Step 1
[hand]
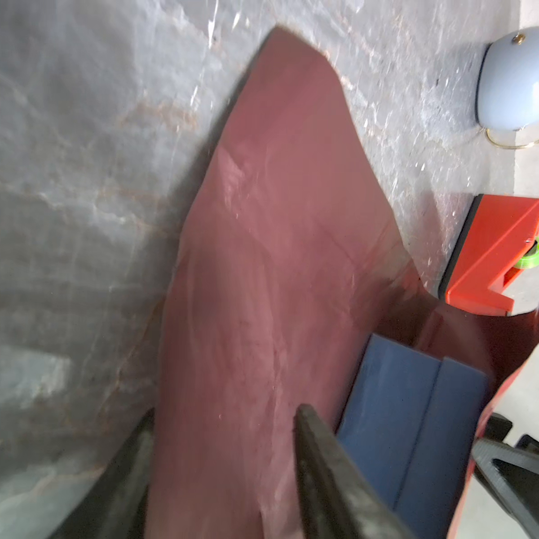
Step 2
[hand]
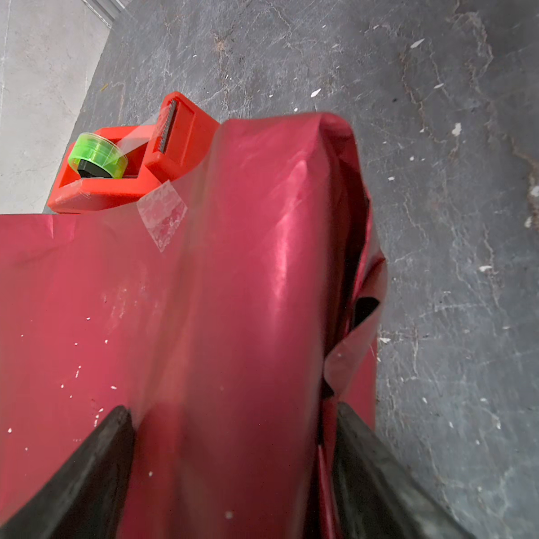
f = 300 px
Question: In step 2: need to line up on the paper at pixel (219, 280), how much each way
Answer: 0.002 m to the left and 0.049 m up, then it's aligned.

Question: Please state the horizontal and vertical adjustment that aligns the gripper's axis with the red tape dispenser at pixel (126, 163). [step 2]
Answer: Move 0.072 m to the left and 0.047 m up to align with the red tape dispenser at pixel (126, 163).

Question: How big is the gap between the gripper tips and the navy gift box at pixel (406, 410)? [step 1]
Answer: 0.181 m.

